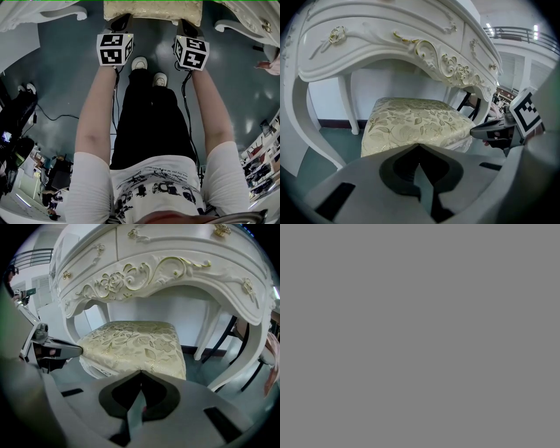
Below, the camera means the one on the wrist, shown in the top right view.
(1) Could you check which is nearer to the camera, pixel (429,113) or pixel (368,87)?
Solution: pixel (429,113)
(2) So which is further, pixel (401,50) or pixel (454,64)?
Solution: pixel (454,64)
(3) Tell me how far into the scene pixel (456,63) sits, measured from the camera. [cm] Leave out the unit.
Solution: 12.9
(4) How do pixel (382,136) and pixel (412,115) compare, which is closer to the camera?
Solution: pixel (382,136)
